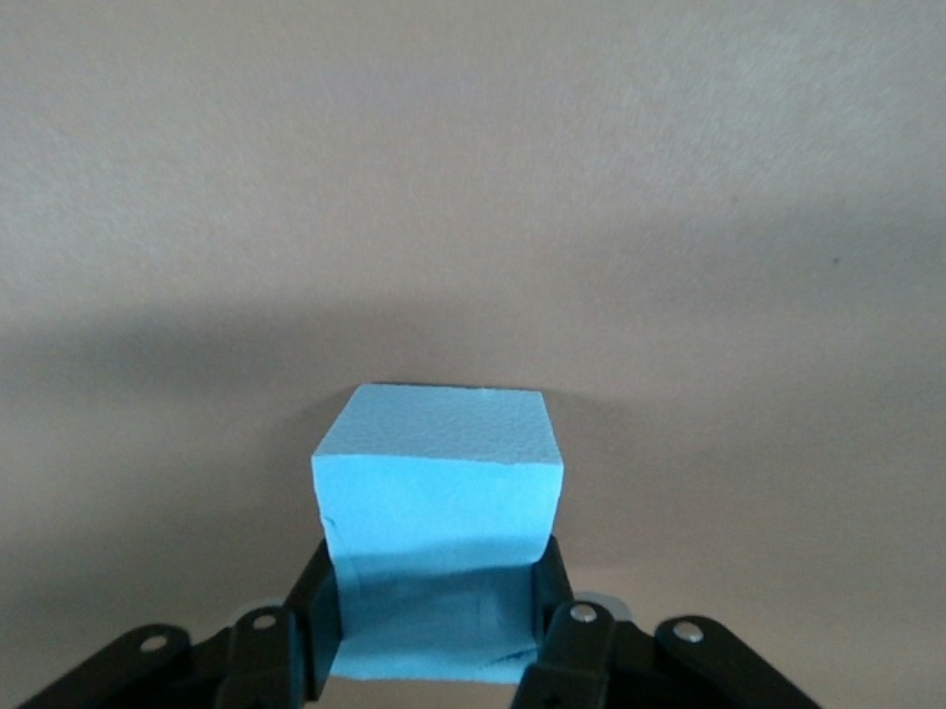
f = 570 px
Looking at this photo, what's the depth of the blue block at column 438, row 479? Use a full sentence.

Seen from the camera, the blue block at column 438, row 479 lies at a depth of 13 centimeters.

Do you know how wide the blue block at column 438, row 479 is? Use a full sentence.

The width across the blue block at column 438, row 479 works out to 5 centimeters.

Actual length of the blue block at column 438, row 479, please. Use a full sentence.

The physical length of the blue block at column 438, row 479 comes to roughly 8 centimeters.

